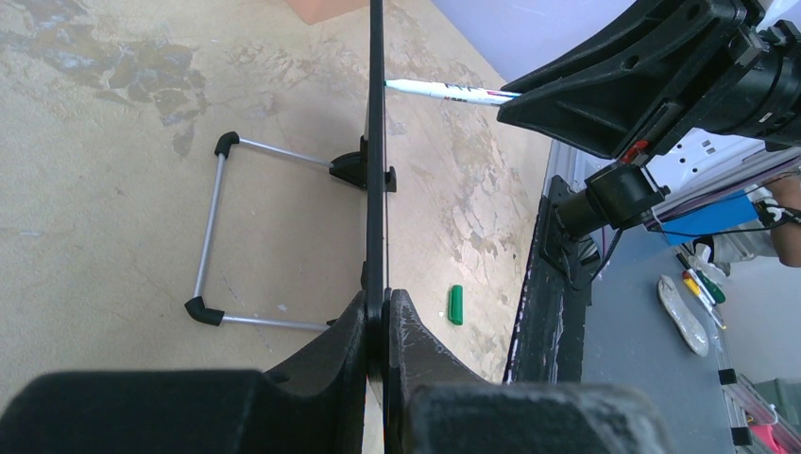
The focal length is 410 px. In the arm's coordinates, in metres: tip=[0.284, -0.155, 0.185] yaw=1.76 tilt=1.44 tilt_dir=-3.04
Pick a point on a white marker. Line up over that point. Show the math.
White marker: pixel (437, 90)
Where the gripper would land: (244, 386)
Offset right in the image ≈ 0.039 m
Offset up in the image ≈ 0.155 m
Image right, in the arm's axes = (cos(yaw), sin(yaw)) = (cos(1.76), sin(1.76)) = (-0.188, 0.982)
Image up, in the arm's axes = (-sin(yaw), cos(yaw)) = (-0.982, -0.188)
Move = offset right × image right + offset up × image up = 0.039 × (-0.188, 0.982) + 0.155 × (-0.982, -0.188) = (-0.160, 0.009) m
Goal = tip + move = (0.284, -0.155) + (-0.160, 0.009) = (0.124, -0.146) m
Length of the move = √((-0.160)² + 0.009²) = 0.160 m
Already lined up (within 0.02 m)? 0.160 ≥ 0.02, so no
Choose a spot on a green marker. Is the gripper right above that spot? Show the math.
Green marker: pixel (454, 302)
Where the gripper would land: (244, 386)
Offset right in the image ≈ 0.191 m
Offset up in the image ≈ 0.108 m
Image right, in the arm's axes = (cos(yaw), sin(yaw)) = (cos(1.76), sin(1.76)) = (-0.188, 0.982)
Image up, in the arm's axes = (-sin(yaw), cos(yaw)) = (-0.982, -0.188)
Move = offset right × image right + offset up × image up = 0.191 × (-0.188, 0.982) + 0.108 × (-0.982, -0.188) = (-0.142, 0.167) m
Goal = tip + move = (0.284, -0.155) + (-0.142, 0.167) = (0.142, 0.012) m
Length of the move = √((-0.142)² + 0.167²) = 0.219 m
Lined up (within 0.02 m)? 0.219 ≥ 0.02, so no
